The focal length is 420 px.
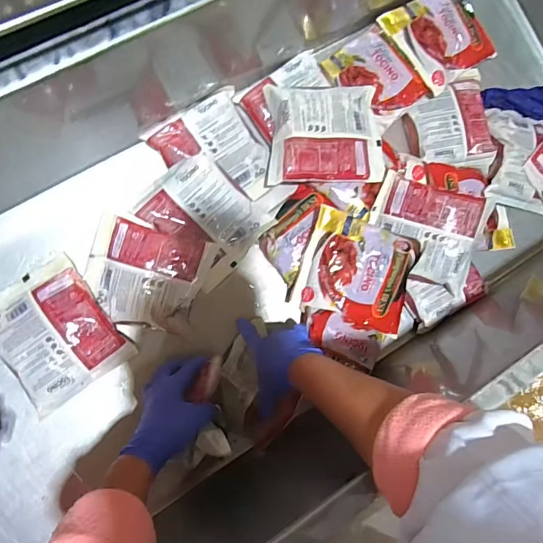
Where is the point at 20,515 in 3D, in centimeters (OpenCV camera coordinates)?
(-33.8, 32.8, 56.2)

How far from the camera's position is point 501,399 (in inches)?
16.31

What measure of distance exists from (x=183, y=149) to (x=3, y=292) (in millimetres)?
305

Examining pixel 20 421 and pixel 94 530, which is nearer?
pixel 94 530

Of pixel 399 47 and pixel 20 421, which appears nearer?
pixel 20 421

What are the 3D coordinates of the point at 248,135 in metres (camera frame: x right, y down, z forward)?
(-0.033, -0.195, 0.598)

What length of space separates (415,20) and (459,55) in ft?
0.300

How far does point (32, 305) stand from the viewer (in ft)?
1.791

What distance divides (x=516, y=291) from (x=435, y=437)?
1.538 feet

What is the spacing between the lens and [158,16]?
0.383 meters

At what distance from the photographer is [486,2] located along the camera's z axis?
706 mm

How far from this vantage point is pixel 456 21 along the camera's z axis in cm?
65.5

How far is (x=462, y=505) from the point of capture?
0.780 ft

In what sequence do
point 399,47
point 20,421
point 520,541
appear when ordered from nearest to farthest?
1. point 520,541
2. point 20,421
3. point 399,47

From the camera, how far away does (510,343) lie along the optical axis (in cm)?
60.0

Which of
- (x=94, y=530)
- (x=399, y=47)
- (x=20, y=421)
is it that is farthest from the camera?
(x=399, y=47)

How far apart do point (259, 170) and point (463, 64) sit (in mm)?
377

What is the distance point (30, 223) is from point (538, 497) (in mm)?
620

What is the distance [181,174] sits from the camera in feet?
1.826

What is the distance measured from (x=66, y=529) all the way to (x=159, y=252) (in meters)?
0.325

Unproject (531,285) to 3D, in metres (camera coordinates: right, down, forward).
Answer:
(0.421, 0.023, 0.676)

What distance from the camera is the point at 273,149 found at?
0.596 meters

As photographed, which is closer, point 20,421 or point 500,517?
point 500,517
